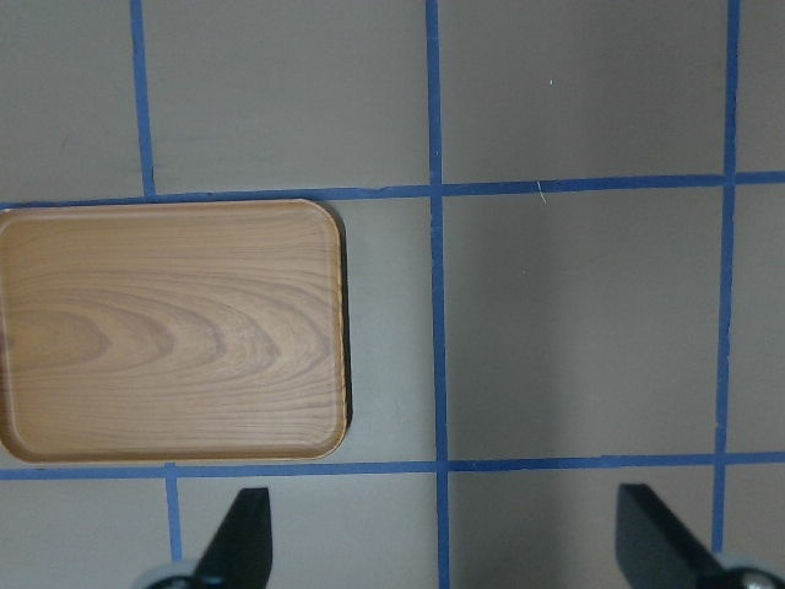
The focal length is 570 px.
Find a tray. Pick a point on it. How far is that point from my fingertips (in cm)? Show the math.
Where the fingertips would meet: pixel (439, 500), depth ~ 16.0 cm
Tray: pixel (173, 331), depth ~ 49.6 cm
Ahead = object depth - fingertip depth = 49.6 - 16.0 = 33.6 cm
Right of the fingertips ~ -20.8 cm
Down from the fingertips ~ -2.5 cm
Distance = sqrt(ahead**2 + right**2 + down**2) = sqrt(33.6**2 + (-20.8)**2 + (-2.5)**2) = 39.6 cm
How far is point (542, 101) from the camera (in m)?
0.468
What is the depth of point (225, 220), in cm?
48.5
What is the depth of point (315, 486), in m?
0.509
